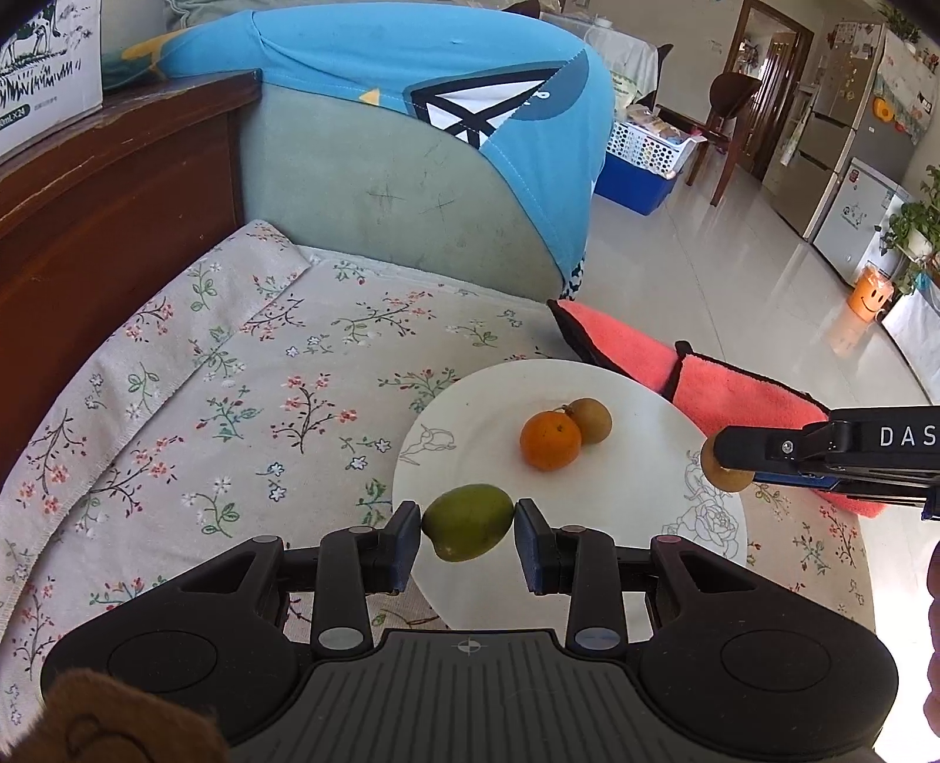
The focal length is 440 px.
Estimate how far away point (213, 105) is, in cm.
22.6
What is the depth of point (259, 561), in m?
0.08
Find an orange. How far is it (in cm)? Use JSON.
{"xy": [550, 441], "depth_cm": 23.0}
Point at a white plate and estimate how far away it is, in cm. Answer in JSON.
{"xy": [638, 486], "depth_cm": 24.5}
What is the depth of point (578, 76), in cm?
24.2
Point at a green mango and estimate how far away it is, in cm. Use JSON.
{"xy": [471, 517], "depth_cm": 14.3}
